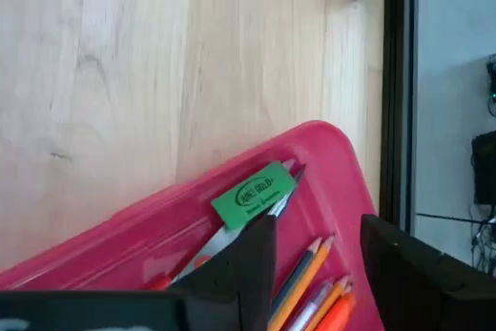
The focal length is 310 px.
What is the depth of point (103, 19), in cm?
14.4
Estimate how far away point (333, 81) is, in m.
0.22
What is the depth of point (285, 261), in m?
0.19
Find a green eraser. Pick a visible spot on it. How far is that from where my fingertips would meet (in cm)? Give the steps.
Where the fingertips would meet: pixel (319, 225), depth ≈ 10.9 cm
Green eraser: pixel (254, 195), depth ≈ 16.4 cm
Forward = object depth - fingertip depth = 16.4 - 10.9 = 5.5 cm
Right of the fingertips ≈ -2.9 cm
Down from the fingertips ≈ -0.7 cm
Distance = sqrt(forward^2 + right^2 + down^2) = sqrt(5.5^2 + (-2.9)^2 + (-0.7)^2) = 6.3 cm
